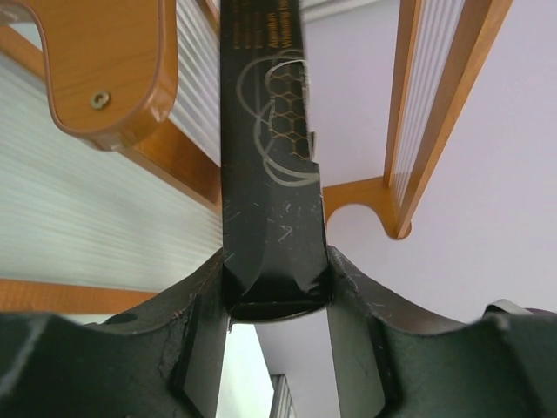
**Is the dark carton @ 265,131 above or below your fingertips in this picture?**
above

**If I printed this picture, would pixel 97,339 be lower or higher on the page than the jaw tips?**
lower

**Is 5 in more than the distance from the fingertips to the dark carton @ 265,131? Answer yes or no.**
yes

